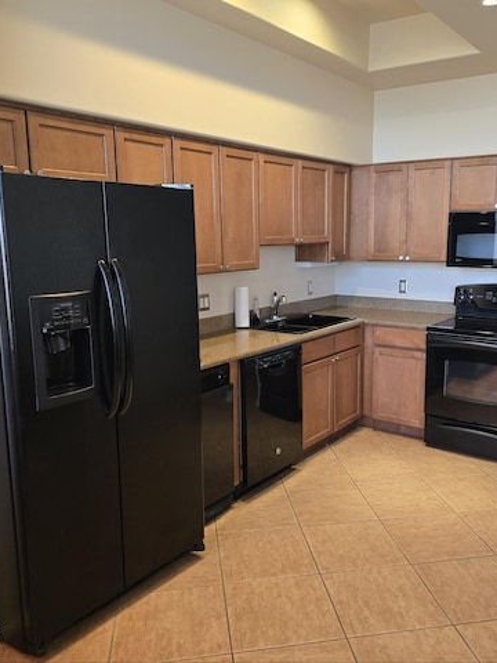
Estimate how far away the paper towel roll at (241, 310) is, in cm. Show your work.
Edges: (242, 286), (242, 328)
Physical span ≈ 29.7 cm
Span in pixels = 328 - 286 = 42 px
Focal length ≈ 560 px
Distance = focal length * physical span / span in pixels = 560 * 29.7 / 42 = 396.0 cm
